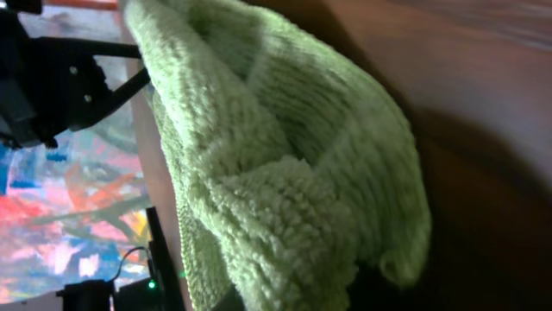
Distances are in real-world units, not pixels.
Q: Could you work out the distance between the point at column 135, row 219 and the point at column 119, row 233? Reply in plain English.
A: I get 10.3 centimetres.
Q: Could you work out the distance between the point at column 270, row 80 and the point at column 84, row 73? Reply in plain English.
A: I get 19.5 centimetres.
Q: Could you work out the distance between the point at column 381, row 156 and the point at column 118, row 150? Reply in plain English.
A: I get 145.0 centimetres.
